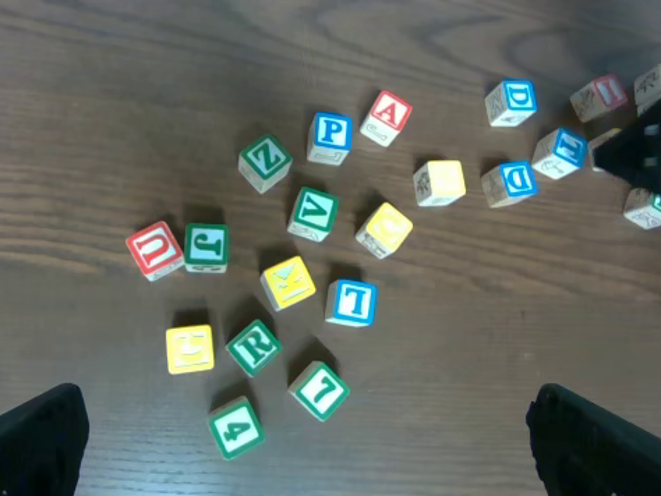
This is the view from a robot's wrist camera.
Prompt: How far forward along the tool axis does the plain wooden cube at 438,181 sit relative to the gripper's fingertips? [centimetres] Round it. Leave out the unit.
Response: 29

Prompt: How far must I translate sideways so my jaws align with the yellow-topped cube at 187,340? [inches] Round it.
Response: left: 3

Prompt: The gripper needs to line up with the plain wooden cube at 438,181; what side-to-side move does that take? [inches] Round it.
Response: right: 4

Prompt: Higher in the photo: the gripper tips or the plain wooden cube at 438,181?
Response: the plain wooden cube at 438,181

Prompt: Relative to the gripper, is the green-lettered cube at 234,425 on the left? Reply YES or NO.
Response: YES

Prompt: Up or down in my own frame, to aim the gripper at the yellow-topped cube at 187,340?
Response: down

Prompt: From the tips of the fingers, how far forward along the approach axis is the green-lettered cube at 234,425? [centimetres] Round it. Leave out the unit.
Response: 15

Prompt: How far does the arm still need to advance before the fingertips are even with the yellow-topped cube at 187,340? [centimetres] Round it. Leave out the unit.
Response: 18

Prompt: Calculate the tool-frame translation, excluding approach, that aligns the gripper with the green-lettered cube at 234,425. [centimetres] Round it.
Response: left: 5 / down: 17

